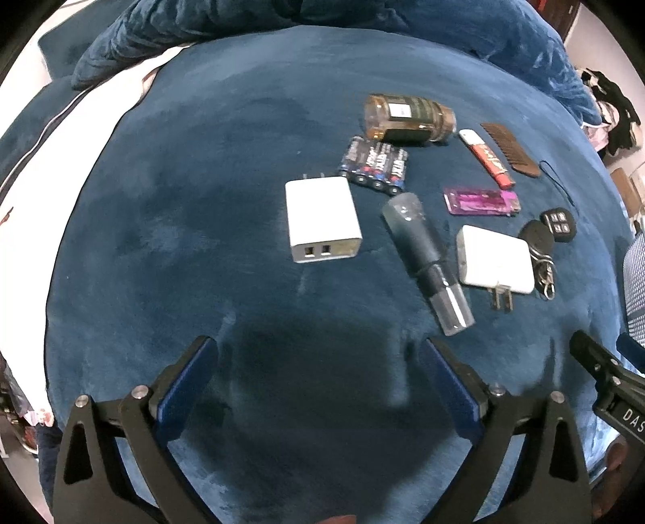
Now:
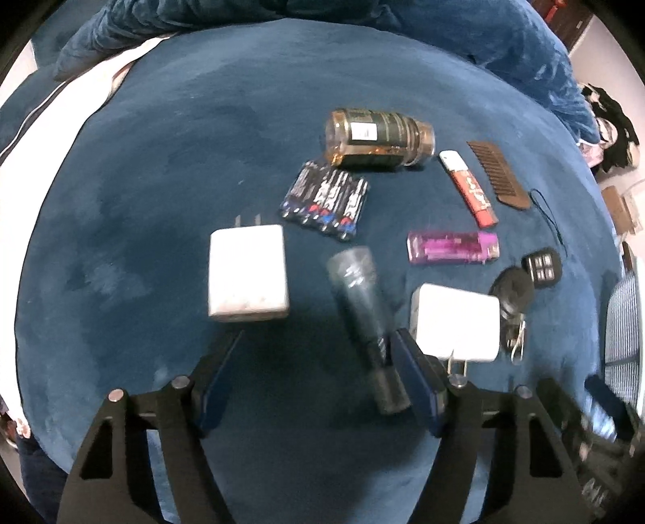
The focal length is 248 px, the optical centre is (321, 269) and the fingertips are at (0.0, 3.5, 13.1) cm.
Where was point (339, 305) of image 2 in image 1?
[396, 241]
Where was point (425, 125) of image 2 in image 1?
[446, 108]
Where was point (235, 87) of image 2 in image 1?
[269, 83]
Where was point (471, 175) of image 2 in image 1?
[488, 148]
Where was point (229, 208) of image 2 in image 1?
[290, 172]
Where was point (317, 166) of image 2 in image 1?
[364, 139]
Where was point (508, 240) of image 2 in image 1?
[526, 200]
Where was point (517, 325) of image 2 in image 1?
[545, 264]
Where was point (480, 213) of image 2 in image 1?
[499, 175]
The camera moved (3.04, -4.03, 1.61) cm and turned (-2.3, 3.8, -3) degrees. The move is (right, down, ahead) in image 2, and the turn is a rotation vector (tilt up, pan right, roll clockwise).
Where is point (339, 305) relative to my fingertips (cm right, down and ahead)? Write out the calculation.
Same point in image 1: (396, 241)
Lens distortion: small
Corrected for the turn = (396, 241) rotated by (2.3, -3.8, 3) degrees = (380, 235)
Parallax in y = 235 - 305 = -70 px
Pixels from centre = 235 - 269 = -34 px
Depth = (focal length * move down - pixels from centre * move ahead) / parallax = (248 * (-4.03) - (-34) * 1.61) / (-70) = (-999.44 - (-54.74)) / (-70) = -944.7 / (-70) = 13.5 cm
Right of the camera = (x - centre x) * depth / focal length = (339 - 321) * 13.5 / 248 = 1.0 cm
Down from the camera = (y - centre y) * depth / focal length = (305 - 269) * 13.5 / 248 = 2.0 cm
Offset = (right, down, depth) - fingertips = (1.0, 2.0, 13.5) - (0.0, 3.5, 13.1) = (1.0, -1.5, 0.4) cm
Would closing now pinch that exact spot? maybe
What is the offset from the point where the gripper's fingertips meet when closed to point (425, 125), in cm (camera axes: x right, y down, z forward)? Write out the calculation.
Same point in image 1: (446, 108)
Lens distortion: too large to triangulate
Depth: about 16.1 cm
Right of the camera: about 8.3 cm
Down from the camera: about -11.4 cm
Offset = (right, down, depth) - fingertips = (8.3, -11.4, 16.1) - (0.0, 3.5, 13.1) = (8.3, -14.9, 3.0) cm
Would closing now pinch that exact spot? no
